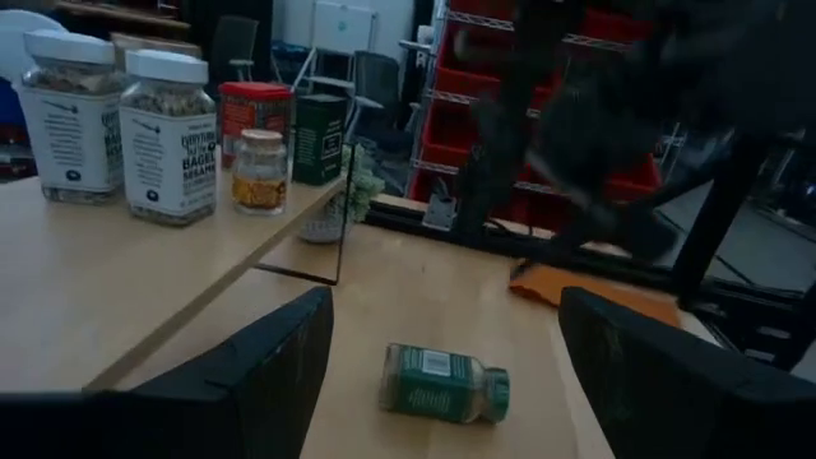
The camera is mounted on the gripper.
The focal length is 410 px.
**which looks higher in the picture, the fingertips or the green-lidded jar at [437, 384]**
the fingertips

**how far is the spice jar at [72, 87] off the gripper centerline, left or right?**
left: 8.7 inches

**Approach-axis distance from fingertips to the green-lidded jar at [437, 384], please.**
7.0 inches

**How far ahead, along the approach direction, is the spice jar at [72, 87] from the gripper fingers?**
6.8 inches

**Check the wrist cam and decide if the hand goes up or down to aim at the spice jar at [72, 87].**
up

